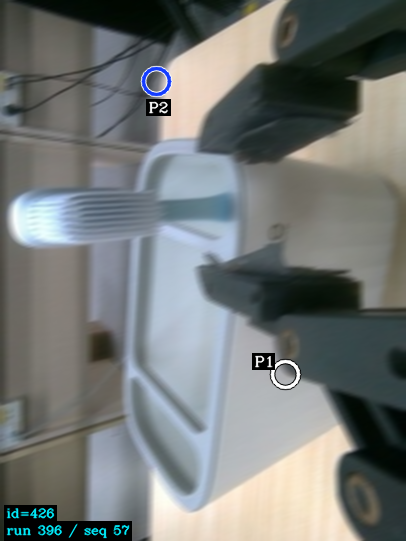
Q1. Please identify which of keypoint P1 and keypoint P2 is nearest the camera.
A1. keypoint P1

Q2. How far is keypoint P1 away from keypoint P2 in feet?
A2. ~5.8 feet

